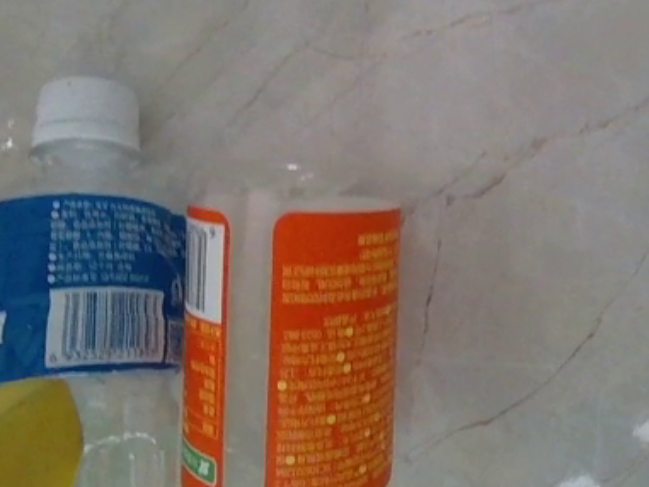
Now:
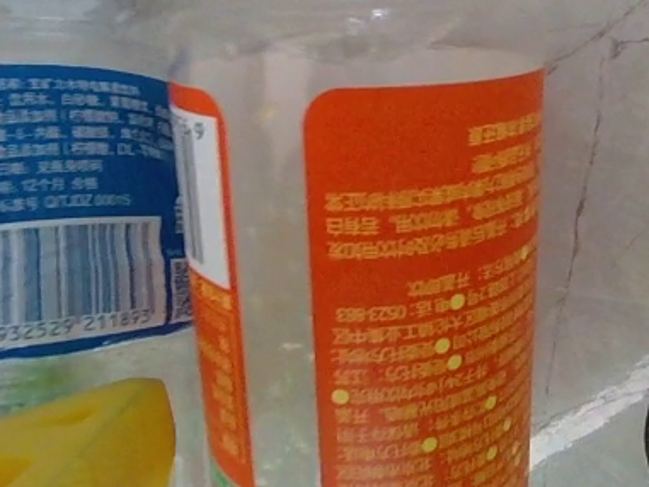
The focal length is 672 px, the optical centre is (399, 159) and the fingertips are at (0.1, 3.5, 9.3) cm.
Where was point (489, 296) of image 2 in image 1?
[367, 331]
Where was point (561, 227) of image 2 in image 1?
[416, 312]
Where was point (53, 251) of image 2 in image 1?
[104, 307]
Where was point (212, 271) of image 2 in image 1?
[210, 314]
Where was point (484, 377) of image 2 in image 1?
[363, 380]
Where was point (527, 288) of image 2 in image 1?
[389, 332]
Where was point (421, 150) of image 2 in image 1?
[333, 246]
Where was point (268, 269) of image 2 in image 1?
[246, 311]
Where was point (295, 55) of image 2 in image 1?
[264, 194]
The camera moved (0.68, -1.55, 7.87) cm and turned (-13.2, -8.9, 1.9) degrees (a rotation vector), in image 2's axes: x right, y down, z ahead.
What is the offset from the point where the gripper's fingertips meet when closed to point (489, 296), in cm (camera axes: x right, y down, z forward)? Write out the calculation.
In image 1: (367, 331)
Lens distortion: small
Without the rotation = (367, 331) rotated by (13.2, 8.9, -1.9) degrees = (475, 172)
Shift in y = 172 - 296 = -124 px
Pixels from centre = 172 - 159 = 13 px
Depth = (focal length * move down - pixels from centre * move ahead) / shift = (672 * (-1.55) - 13 * 7.87) / (-124) = (-1041.6 - 102.31) / (-124) = -1143.91 / (-124) = 9.2 cm
Right of the camera = (x - centre x) * depth / focal length = (489 - 399) * 9.2 / 672 = 1.2 cm
Down from the camera = (y - centre y) * depth / focal length = (296 - 159) * 9.2 / 672 = 1.9 cm
Offset = (right, down, depth) - fingertips = (1.2, 1.9, 9.2) - (0.1, 3.5, 9.3) = (1.1, -1.6, -0.1) cm
Between the fingers? maybe
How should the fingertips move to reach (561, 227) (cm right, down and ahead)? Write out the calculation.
In image 1: (416, 312)
Lens distortion: small
Without the rotation = (416, 312) rotated by (13.2, 8.9, -1.9) degrees = (523, 153)
Shift in y = 153 - 227 = -74 px
Pixels from centre = 153 - 159 = -6 px
Depth = (focal length * move down - pixels from centre * move ahead) / shift = (672 * (-1.55) - (-6) * 7.87) / (-74) = (-1041.6 - (-47.22)) / (-74) = -994.38 / (-74) = 13.4 cm
Right of the camera = (x - centre x) * depth / focal length = (561 - 399) * 13.4 / 672 = 3.2 cm
Down from the camera = (y - centre y) * depth / focal length = (227 - 159) * 13.4 / 672 = 1.4 cm
Offset = (right, down, depth) - fingertips = (3.2, 1.4, 13.4) - (0.1, 3.5, 9.3) = (3.1, -2.1, 4.1) cm
Between the fingers? no
